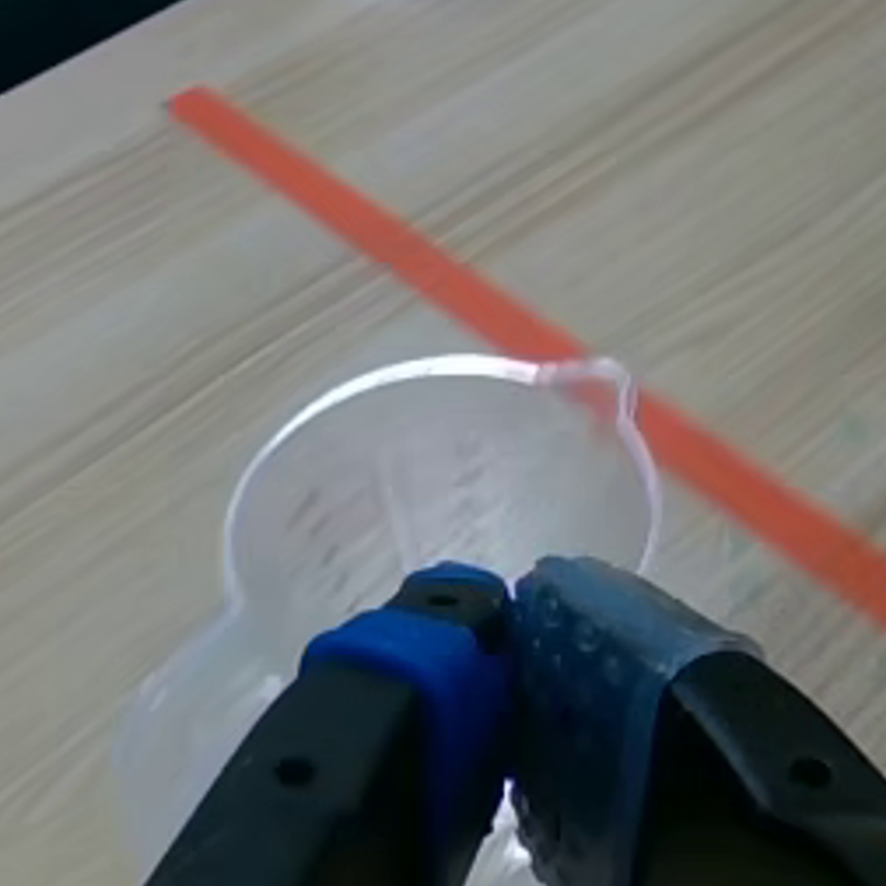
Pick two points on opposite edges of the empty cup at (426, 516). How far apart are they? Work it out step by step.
Physical size ≈ 12.6 cm
Endpoints: (133, 696), (632, 391)
Apparent size = sqrt((632 - 133)^2 + (696 - 391)^2) = 585 px
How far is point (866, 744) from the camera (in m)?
0.34
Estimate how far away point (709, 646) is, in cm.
8.9
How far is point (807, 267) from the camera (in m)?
0.45
